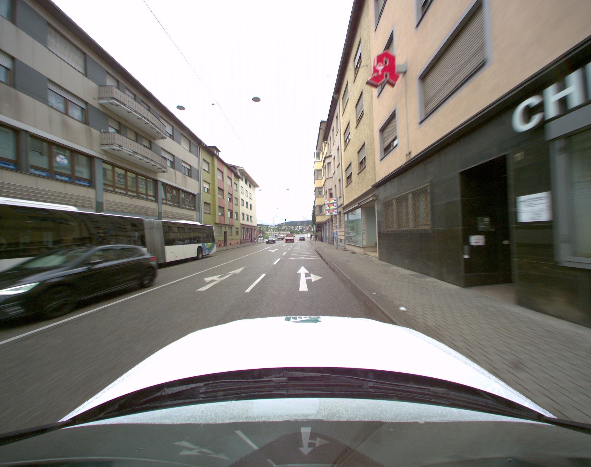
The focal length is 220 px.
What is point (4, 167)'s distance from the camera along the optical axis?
390 inches

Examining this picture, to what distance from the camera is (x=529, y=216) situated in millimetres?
3788

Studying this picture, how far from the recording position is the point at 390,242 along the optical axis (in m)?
9.82

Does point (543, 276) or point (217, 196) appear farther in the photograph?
point (217, 196)

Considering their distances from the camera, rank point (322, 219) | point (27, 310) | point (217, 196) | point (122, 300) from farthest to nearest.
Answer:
point (322, 219) > point (217, 196) > point (122, 300) > point (27, 310)

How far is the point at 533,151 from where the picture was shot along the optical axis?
3.69m

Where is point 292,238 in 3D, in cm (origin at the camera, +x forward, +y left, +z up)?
(5103, 159, -154)

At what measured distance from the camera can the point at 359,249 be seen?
50.4ft

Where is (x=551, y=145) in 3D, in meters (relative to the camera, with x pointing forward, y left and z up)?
(3.28, -3.74, 1.27)

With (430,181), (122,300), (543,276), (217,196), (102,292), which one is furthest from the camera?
(217,196)

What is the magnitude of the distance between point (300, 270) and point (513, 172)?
25.6ft

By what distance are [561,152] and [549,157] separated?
18 centimetres

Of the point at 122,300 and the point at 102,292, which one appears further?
the point at 122,300

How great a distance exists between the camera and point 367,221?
14.5 meters

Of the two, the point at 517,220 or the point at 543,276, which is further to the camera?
the point at 517,220

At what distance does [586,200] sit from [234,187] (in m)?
43.1

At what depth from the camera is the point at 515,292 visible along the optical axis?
4.09 metres

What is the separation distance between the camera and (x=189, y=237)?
19.3 m

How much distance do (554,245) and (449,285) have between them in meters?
2.88

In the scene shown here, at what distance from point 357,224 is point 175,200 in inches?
938

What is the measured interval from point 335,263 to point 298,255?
20.4 feet

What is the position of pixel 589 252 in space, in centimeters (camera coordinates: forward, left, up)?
(301, -395, -27)

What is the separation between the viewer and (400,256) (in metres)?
8.95
